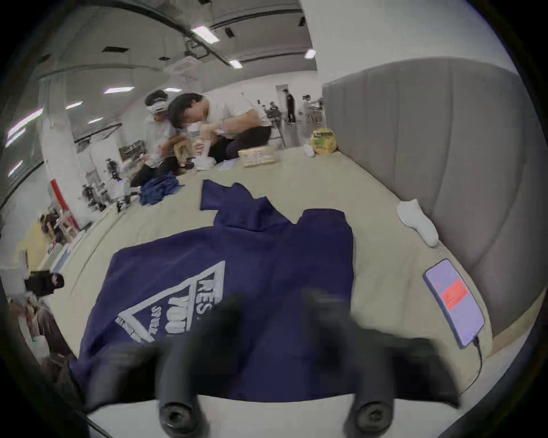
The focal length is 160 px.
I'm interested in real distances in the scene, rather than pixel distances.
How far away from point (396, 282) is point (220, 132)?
43.77 inches

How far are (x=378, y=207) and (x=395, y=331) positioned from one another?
0.288m

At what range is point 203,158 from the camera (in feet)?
2.931

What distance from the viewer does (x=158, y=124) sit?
1033 millimetres

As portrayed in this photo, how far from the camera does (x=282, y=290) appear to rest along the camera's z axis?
0.224 metres

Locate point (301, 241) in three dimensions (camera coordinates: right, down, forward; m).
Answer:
(0.049, 0.040, 0.286)

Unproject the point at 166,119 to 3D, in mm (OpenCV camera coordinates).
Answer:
(-951, -879, 1049)

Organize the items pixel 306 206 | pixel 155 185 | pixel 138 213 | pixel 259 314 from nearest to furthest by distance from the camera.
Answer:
pixel 259 314
pixel 306 206
pixel 138 213
pixel 155 185

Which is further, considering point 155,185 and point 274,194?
point 155,185

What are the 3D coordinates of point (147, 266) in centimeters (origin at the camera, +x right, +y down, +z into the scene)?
(-31.0, 11.6, 31.0)

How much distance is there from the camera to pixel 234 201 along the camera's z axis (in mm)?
426

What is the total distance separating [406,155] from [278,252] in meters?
0.387

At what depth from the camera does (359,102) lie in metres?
0.419

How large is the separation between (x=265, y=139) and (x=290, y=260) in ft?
3.582

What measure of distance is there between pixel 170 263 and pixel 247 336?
26.6cm

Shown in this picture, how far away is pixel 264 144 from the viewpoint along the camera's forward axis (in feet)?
3.763

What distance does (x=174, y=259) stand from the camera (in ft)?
1.034

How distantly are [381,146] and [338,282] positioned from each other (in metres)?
0.426

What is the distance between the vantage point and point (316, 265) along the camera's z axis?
0.241 meters

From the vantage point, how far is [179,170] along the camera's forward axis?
4.257 feet

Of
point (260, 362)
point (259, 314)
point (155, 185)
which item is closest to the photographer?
point (260, 362)

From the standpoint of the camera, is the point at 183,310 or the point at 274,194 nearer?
the point at 183,310

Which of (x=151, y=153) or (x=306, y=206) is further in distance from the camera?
(x=151, y=153)
